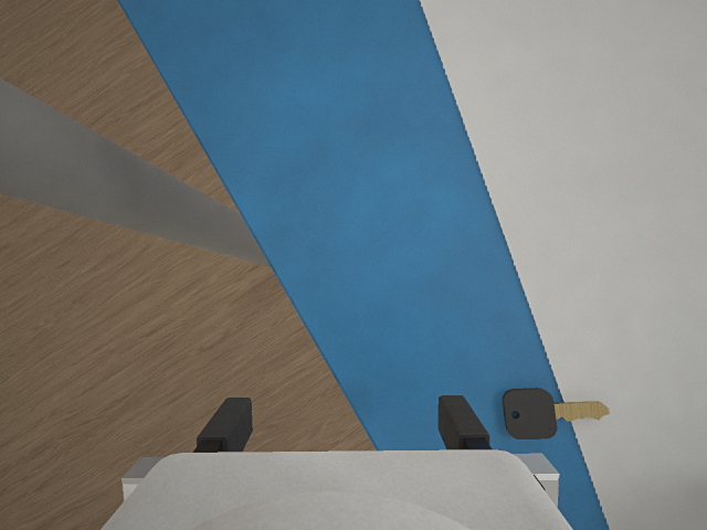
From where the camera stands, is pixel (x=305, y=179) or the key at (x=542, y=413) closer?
The key at (x=542, y=413).
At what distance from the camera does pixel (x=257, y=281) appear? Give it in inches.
44.3in.
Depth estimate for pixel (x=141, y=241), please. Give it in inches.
46.8in.
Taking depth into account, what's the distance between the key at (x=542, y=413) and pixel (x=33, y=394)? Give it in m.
1.619m.
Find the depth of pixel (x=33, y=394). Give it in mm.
1176mm.
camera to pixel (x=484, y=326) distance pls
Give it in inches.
6.9in.
